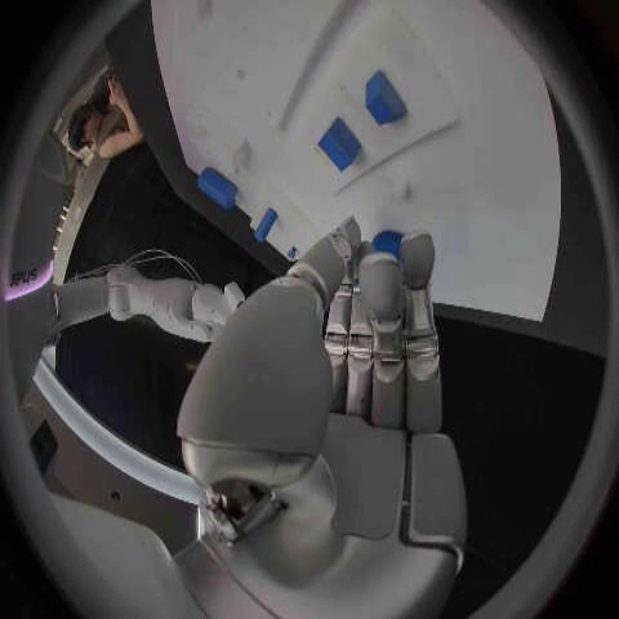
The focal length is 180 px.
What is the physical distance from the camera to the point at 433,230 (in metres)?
0.116

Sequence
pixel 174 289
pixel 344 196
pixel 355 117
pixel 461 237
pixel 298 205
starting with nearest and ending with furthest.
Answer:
pixel 355 117 < pixel 461 237 < pixel 344 196 < pixel 298 205 < pixel 174 289

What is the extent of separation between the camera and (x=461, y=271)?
127 mm

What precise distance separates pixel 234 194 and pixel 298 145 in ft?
0.548

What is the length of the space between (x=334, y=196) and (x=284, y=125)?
6.9 centimetres

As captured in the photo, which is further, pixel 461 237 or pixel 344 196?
pixel 344 196

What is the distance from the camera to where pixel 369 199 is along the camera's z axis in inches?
5.27

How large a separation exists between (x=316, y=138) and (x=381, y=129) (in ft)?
0.159

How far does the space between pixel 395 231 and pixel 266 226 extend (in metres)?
0.150

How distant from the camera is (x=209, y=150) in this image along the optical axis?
14.6cm

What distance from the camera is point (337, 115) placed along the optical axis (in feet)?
0.261

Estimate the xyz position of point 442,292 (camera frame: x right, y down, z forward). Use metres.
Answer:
(0.150, -0.016, 0.168)

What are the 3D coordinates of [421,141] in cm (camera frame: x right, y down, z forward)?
(6.2, -7.7, 7.1)

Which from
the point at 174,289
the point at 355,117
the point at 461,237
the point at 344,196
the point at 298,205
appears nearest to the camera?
the point at 355,117

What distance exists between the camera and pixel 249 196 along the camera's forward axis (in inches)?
9.43

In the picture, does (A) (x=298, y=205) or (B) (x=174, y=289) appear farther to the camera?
(B) (x=174, y=289)

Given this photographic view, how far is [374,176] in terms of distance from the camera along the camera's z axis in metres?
0.112

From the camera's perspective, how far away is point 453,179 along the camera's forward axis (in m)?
0.076

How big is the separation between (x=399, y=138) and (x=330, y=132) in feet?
0.125

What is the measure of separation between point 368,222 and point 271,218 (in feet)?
0.394

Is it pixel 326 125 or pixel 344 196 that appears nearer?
pixel 326 125

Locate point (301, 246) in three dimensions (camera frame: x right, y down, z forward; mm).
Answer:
(-17, -82, 281)

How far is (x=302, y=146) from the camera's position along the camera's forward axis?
0.116 metres
